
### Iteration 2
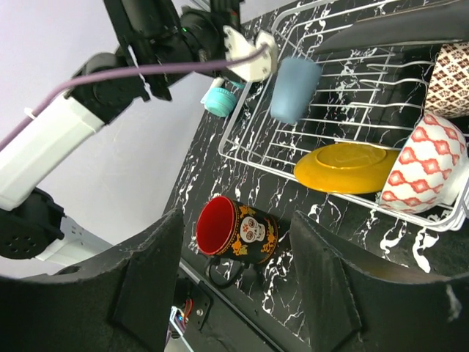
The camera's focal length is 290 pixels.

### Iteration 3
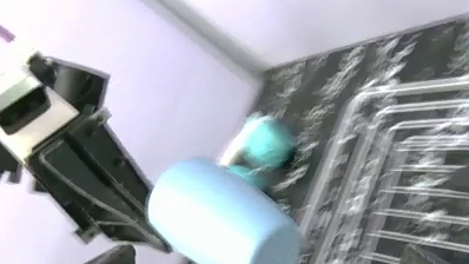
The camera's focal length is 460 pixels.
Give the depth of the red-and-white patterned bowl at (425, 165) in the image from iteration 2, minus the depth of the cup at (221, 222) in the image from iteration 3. -52 millimetres.
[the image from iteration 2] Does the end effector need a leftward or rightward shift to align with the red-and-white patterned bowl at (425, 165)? Right.
